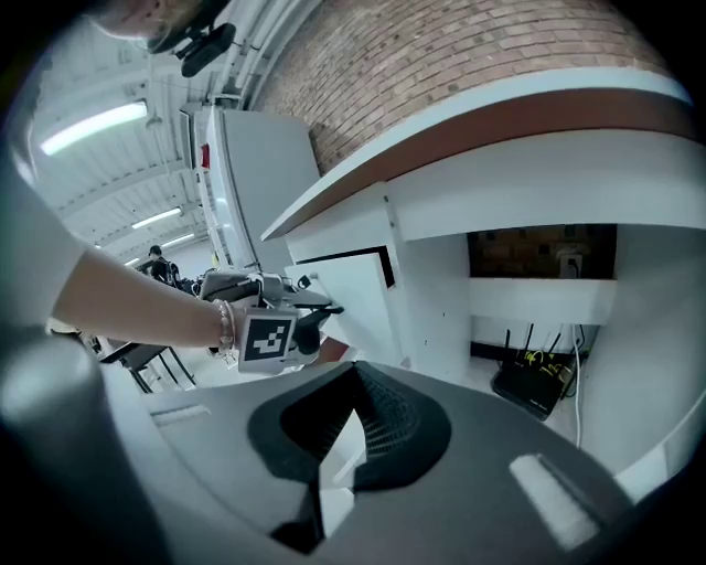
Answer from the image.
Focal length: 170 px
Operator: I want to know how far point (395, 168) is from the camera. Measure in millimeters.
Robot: About 142 mm.
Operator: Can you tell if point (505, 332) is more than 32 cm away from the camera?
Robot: Yes.
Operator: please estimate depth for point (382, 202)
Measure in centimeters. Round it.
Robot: About 19 cm.
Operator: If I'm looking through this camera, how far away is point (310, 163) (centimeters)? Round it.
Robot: About 82 cm.
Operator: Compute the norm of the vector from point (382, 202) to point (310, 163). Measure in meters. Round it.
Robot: About 0.90 m.
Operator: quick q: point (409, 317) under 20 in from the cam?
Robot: Yes.
